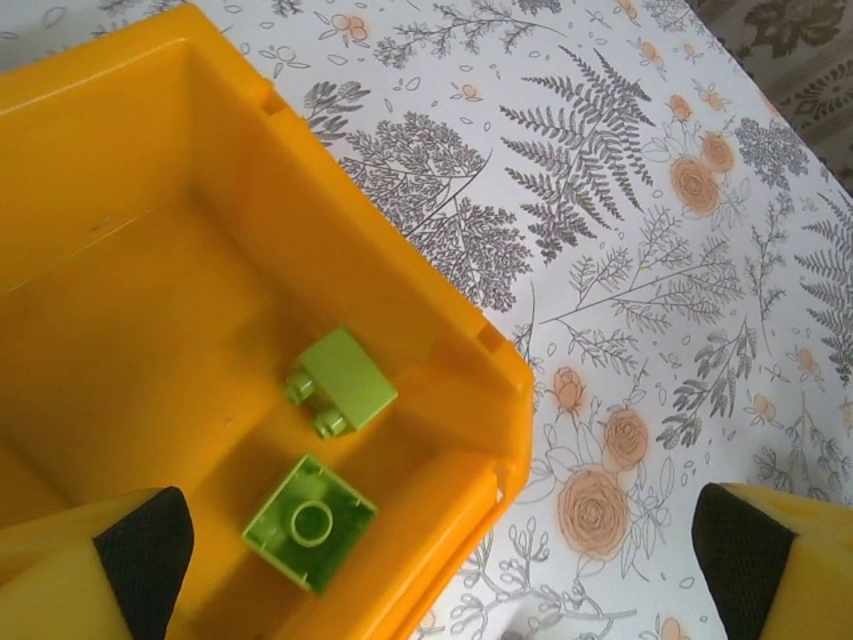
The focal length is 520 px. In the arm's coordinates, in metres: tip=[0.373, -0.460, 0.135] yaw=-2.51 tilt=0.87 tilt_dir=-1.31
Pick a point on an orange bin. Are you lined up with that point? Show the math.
Orange bin: pixel (135, 160)
Spot straight below the gripper: (336, 508)
Offset right in the picture: about -0.073 m
Offset up in the picture: about 0.103 m
Picture right, in the arm's axes = (cos(yaw), sin(yaw)) = (cos(-2.51), sin(-2.51)) = (-0.807, -0.590)
Picture up, in the arm's axes = (-sin(yaw), cos(yaw)) = (0.590, -0.807)
Move = offset right * picture right + offset up * picture up = -0.073 * (-0.807, -0.590) + 0.103 * (0.590, -0.807) = (0.120, -0.040) m
Target = tip + move = (0.373, -0.460) + (0.120, -0.040) = (0.493, -0.500) m
Length of the move = sqrt(0.120^2 + (-0.040)^2) = 0.126 m
Lined up (within 0.02 m)? 0.126 >= 0.02, so no
